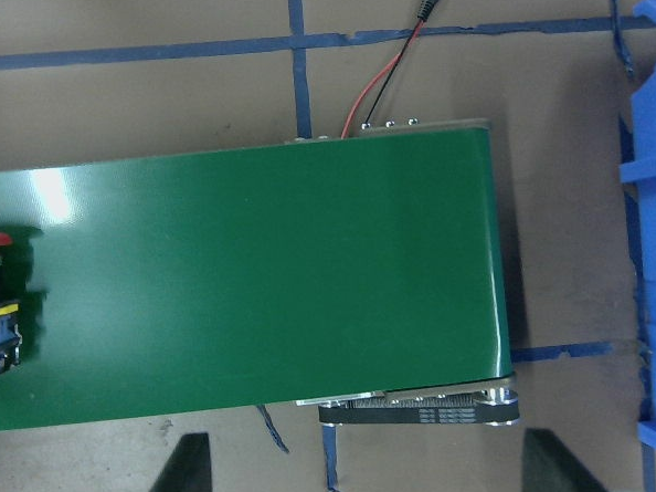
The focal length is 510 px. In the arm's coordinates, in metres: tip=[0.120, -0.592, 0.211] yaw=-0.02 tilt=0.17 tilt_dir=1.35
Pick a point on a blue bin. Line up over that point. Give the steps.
Blue bin: pixel (653, 169)
Spot straight below the gripper: (339, 368)
Gap right in the image ≈ 0.211 m
Gap up in the image ≈ 0.120 m
Image right, in the arm's axes = (cos(yaw), sin(yaw)) = (cos(-0.02), sin(-0.02)) = (1.000, -0.020)
Image up, in the arm's axes = (-sin(yaw), cos(yaw)) = (0.020, 1.000)
Move = gap right * image right + gap up * image up = 0.211 * (1.000, -0.020) + 0.120 * (0.020, 1.000) = (0.213, 0.116) m
Goal = tip + move = (0.120, -0.592) + (0.213, 0.116) = (0.333, -0.476) m
Length of the move = sqrt(0.213^2 + 0.116^2) = 0.243 m
Lined up before the move (within 0.02 m)? 0.243 >= 0.02, so no
